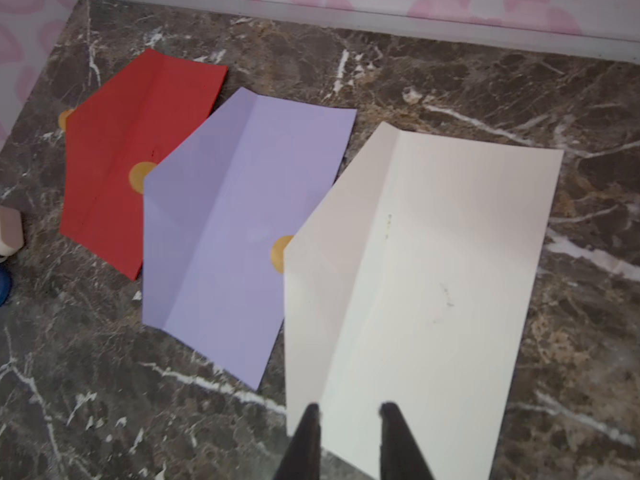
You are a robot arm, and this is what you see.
| range pixel (569, 246) to pixel (38, 415) (inches) | 19.1 |
| pixel (151, 158) observed depth (inches) | 13.9 |
| closer one (pixel (569, 246), pixel (78, 189)) | pixel (569, 246) |
| more remote of pixel (621, 150) and pixel (38, 415) | pixel (38, 415) |
